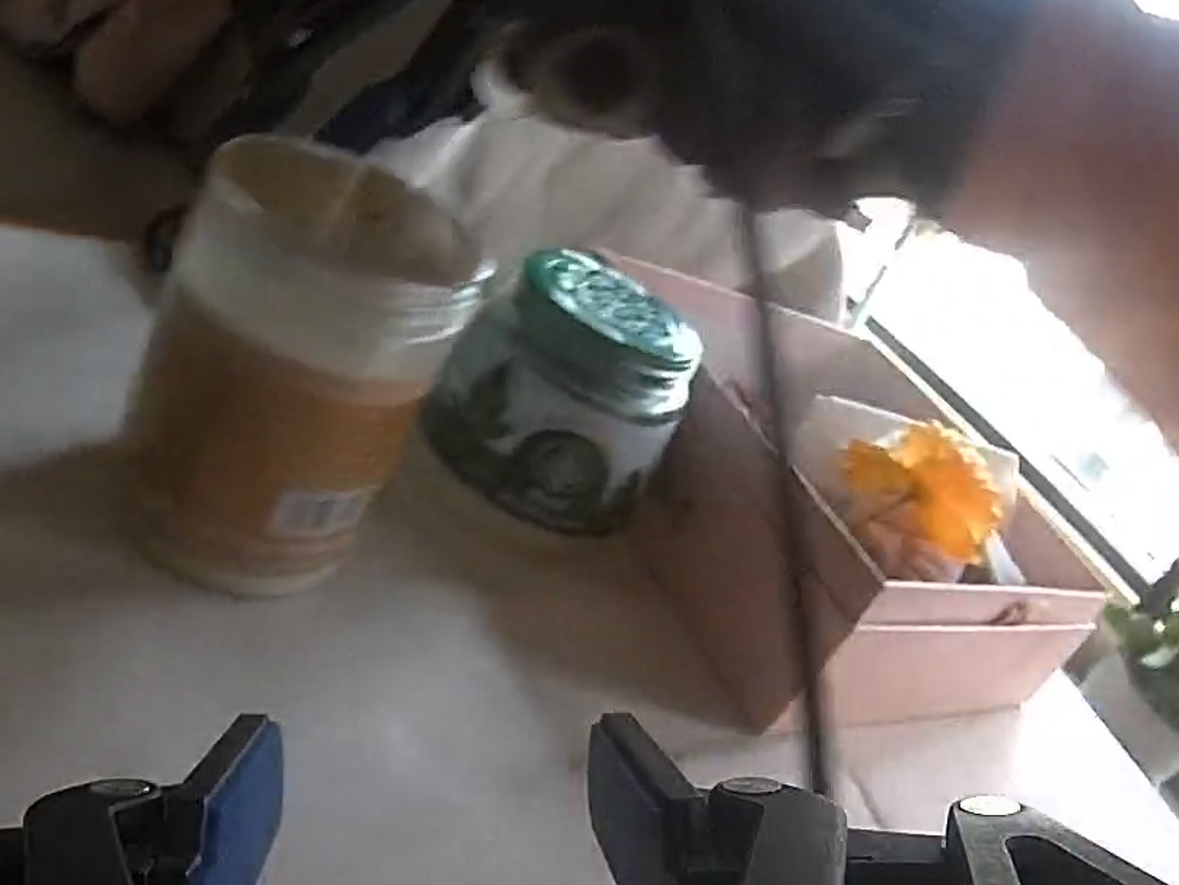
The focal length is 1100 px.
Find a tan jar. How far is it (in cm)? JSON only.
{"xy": [281, 387], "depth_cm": 25.0}
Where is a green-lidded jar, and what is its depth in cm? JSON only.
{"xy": [574, 403], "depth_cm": 33.0}
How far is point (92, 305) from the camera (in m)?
0.365
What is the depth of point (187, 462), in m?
0.265
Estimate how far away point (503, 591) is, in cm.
33.9
